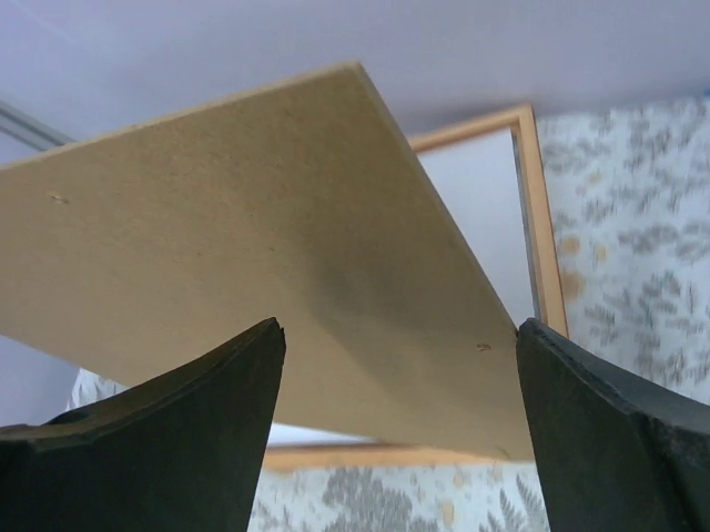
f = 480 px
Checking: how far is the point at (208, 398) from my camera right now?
9.7 cm
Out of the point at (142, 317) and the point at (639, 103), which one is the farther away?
the point at (639, 103)
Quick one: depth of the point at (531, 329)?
12.6 cm
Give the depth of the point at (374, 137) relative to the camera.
11.4 cm
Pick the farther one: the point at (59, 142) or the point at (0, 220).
the point at (59, 142)
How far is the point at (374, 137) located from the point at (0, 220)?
17.6 cm
